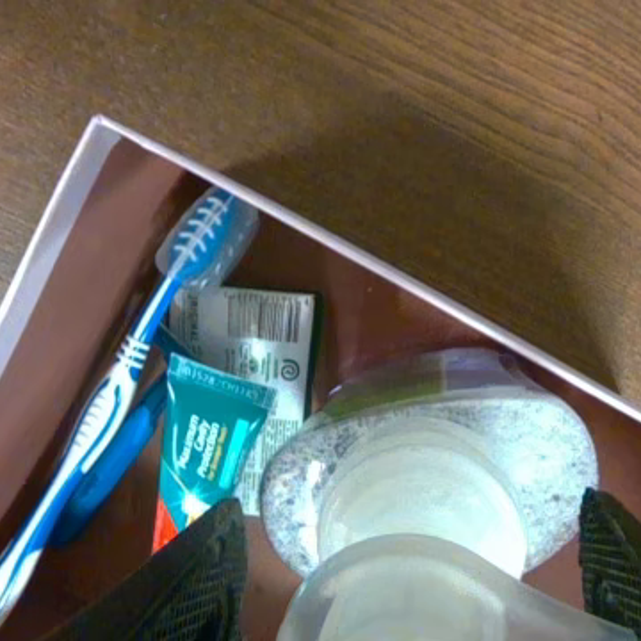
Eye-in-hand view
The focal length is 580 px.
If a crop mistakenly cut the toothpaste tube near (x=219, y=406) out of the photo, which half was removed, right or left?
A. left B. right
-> A. left
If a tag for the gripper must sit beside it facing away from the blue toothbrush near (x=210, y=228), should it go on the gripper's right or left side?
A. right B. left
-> A. right
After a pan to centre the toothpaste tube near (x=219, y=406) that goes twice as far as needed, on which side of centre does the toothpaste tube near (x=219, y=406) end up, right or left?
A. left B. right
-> B. right
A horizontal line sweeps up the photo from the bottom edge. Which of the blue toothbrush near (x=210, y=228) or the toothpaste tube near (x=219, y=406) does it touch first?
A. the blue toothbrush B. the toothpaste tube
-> B. the toothpaste tube
